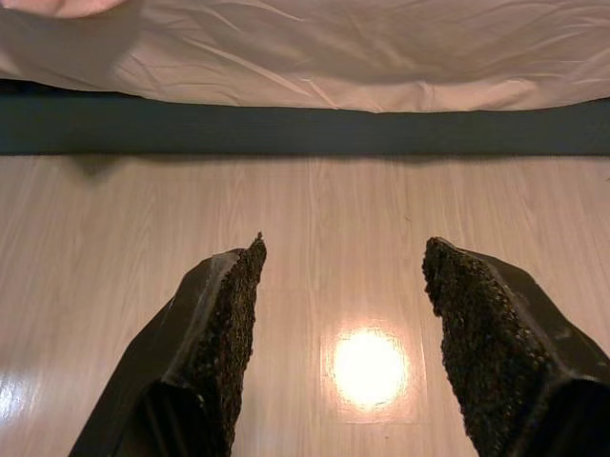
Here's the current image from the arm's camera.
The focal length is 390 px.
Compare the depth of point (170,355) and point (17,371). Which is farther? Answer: Point (17,371).
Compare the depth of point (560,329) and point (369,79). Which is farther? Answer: Point (369,79).
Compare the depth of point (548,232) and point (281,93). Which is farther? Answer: Point (548,232).
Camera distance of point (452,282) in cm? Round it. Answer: 9 cm.
